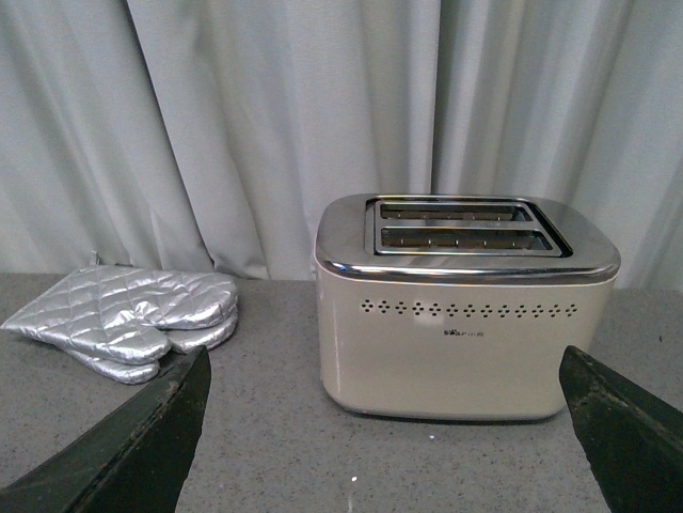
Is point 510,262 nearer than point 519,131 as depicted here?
Yes

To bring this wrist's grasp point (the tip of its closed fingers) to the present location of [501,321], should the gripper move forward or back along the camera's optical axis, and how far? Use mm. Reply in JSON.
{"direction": "forward", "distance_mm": 236}

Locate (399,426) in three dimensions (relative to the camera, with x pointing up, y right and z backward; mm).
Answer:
(-160, 56, -411)

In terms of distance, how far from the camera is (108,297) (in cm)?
54.1

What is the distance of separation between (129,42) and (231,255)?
286mm

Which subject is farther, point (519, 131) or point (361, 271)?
point (519, 131)

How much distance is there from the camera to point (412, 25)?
1.540ft

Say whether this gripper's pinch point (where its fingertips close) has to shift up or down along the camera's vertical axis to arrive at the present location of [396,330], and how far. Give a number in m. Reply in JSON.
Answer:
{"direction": "down", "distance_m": 0.034}

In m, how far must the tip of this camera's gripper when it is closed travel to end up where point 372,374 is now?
0.29

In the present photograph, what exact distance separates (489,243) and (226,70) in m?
0.37

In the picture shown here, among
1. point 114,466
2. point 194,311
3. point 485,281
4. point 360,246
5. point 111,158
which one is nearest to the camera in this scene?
point 114,466

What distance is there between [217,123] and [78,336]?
0.30 meters

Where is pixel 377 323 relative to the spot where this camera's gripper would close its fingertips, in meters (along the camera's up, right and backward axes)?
(-0.027, 0.021, -0.245)

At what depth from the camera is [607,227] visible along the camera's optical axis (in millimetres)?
575

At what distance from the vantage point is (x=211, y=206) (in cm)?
56.4

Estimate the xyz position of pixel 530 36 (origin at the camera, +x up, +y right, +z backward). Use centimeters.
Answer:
(26.3, 22.1, -49.3)

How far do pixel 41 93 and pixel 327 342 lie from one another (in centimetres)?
48.1

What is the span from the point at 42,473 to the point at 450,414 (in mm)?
385

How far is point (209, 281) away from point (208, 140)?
17.8 centimetres

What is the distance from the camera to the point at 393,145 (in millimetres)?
544

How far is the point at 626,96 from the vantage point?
50.8cm

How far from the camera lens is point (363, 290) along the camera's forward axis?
1.079ft

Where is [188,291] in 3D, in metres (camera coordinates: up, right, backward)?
(-0.038, -0.196, -0.543)

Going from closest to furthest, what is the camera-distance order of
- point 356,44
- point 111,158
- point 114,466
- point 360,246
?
point 114,466, point 360,246, point 356,44, point 111,158

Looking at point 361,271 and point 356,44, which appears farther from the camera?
point 356,44

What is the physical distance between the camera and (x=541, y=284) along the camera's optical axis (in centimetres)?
32.0

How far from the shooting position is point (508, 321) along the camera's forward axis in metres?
0.34
